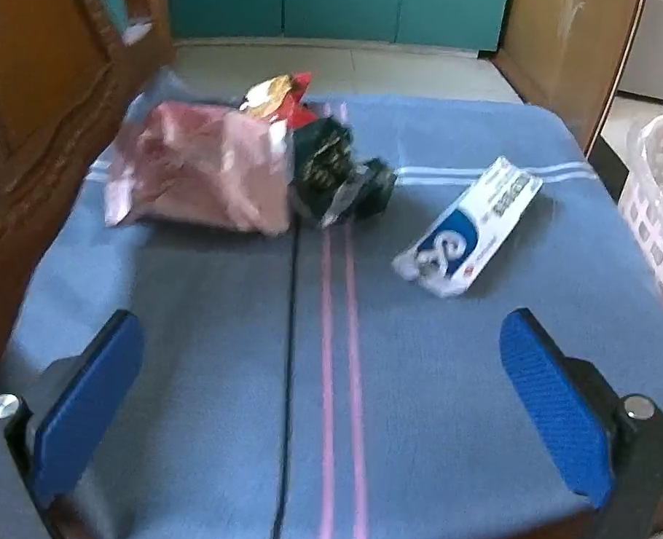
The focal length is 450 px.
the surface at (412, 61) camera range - 1.49 meters
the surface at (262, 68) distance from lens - 1.38 meters
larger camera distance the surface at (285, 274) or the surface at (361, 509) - the surface at (285, 274)
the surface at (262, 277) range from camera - 0.27 meters
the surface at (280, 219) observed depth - 0.28 meters
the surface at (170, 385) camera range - 0.22 meters
